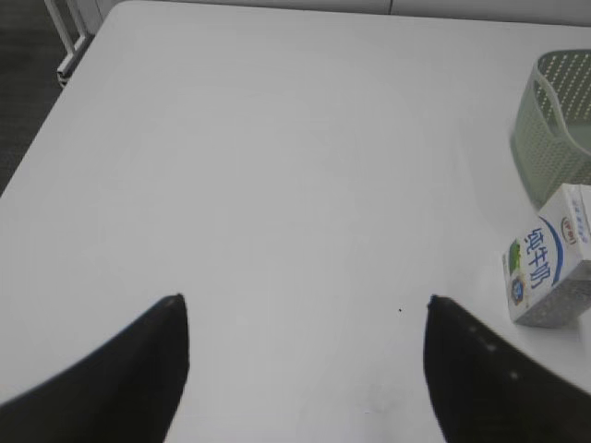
1. From the camera's point of view, which is nearer: the point at (389, 228) or the point at (458, 51)?
point at (389, 228)
2. Which of the point at (94, 307) and the point at (349, 36) is at the greater distance from the camera?
point at (349, 36)
3. How much more distant than the point at (207, 423) is the point at (416, 47)? [millimetres] Number only.
270
4. What distance separates the point at (56, 244) from the camera? [millimetres] Number only.
402
5. Compute the norm of the vector from the point at (458, 51) to the point at (207, 423). [millimetres] Number only.
521
